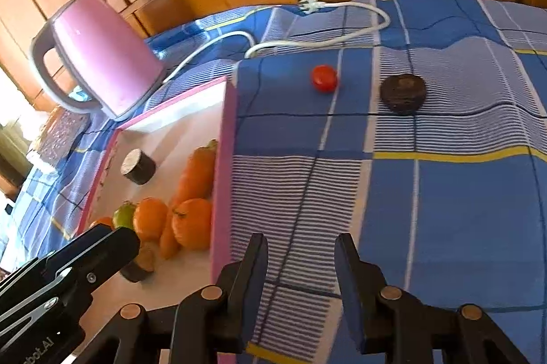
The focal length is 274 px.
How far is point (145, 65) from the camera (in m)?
0.389
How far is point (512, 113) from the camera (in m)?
0.168
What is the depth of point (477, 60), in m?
0.213
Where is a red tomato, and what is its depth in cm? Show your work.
Position in the image: (324, 78)
Edges: (310, 79), (338, 79)
Apparent size = 338 - 310 = 28 px
Real size ~ 2.7 cm
Depth = focal length * real size / apparent size = 274 * 2.7 / 28 = 26.4 cm
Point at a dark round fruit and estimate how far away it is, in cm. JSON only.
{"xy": [403, 94], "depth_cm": 20.9}
